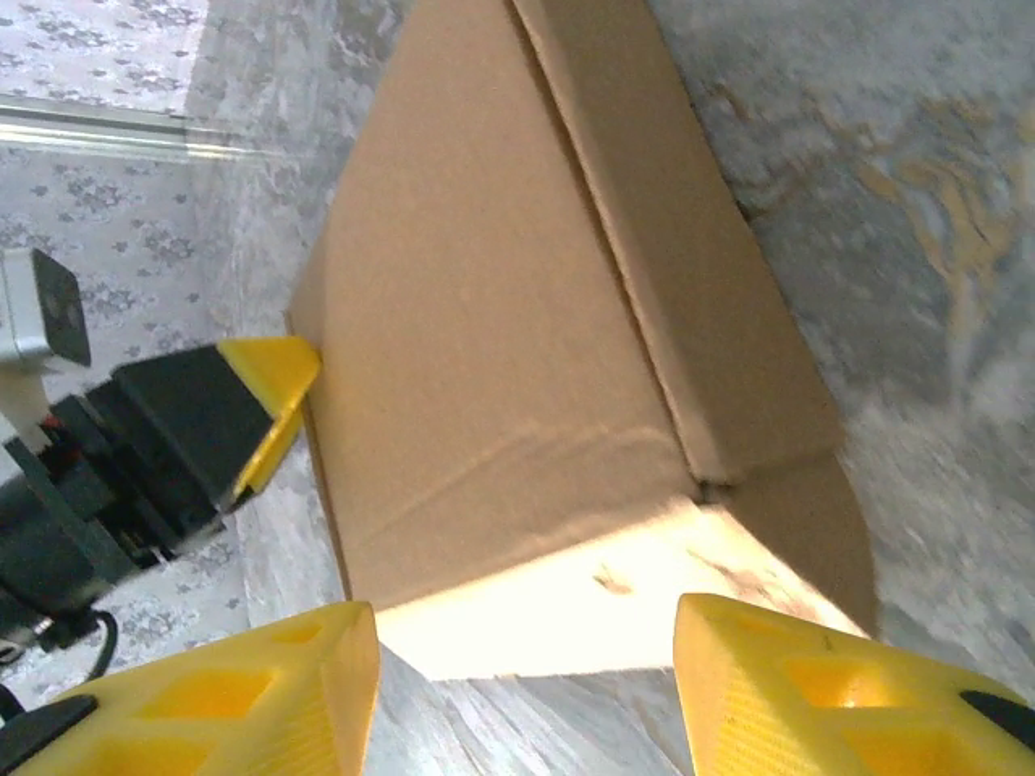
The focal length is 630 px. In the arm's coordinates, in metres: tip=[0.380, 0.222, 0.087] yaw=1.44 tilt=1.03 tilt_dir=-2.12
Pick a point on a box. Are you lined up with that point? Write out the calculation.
Box: pixel (487, 324)
Going straight down, the gripper lands at: (690, 575)
Offset right in the picture ≈ -0.050 m
Offset up in the picture ≈ 0.046 m
Picture right, in the arm's axes = (cos(yaw), sin(yaw)) = (cos(1.44), sin(1.44)) = (0.130, 0.991)
Picture up, in the arm's axes = (-sin(yaw), cos(yaw)) = (-0.991, 0.130)
Move = offset right × picture right + offset up × picture up = -0.050 × (0.130, 0.991) + 0.046 × (-0.991, 0.130) = (-0.052, -0.044) m
New position = tip + move = (0.380, 0.222) + (-0.052, -0.044) = (0.328, 0.178) m
Distance to move = √((-0.052)² + (-0.044)²) = 0.068 m
Lined up (within 0.02 m)? 0.068 ≥ 0.02, so no
